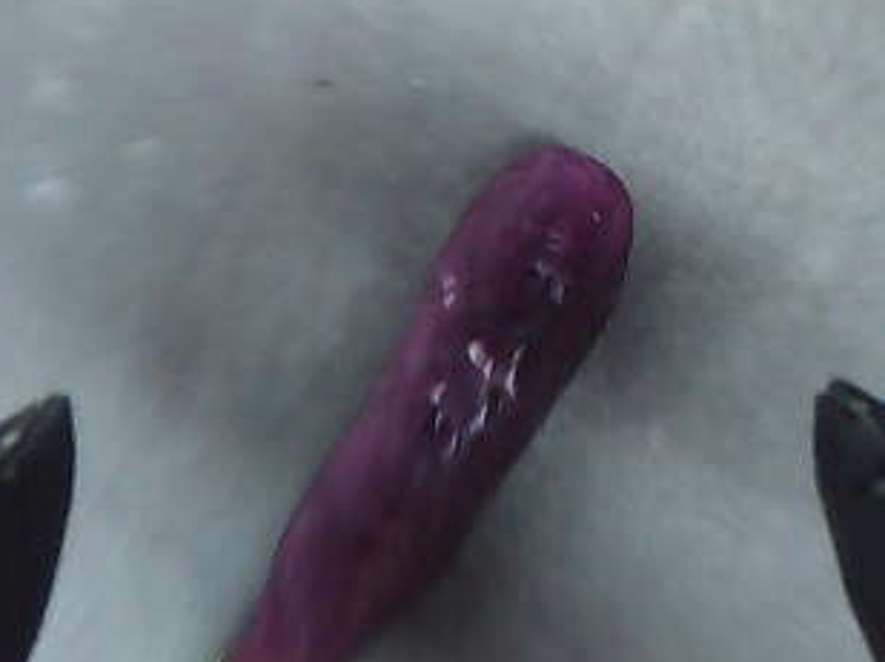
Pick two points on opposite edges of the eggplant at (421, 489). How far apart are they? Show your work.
Actual size ~ 3.6 cm
Endpoints: (337, 441), (474, 519)
Size in pixels = sqrt((474 - 337)**2 + (519 - 441)**2) = 158 px
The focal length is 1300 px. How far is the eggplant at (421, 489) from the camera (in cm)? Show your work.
Distance = focal length * actual size / size in pixels = 1300 * 3.6 / 158 = 29.6 cm
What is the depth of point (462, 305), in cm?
29.4
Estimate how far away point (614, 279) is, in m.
0.301
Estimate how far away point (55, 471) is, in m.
0.124
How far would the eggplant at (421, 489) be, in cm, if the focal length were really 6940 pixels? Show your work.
Distance = focal length * actual size / size in pixels = 6940 * 3.6 / 158 = 158.1 cm
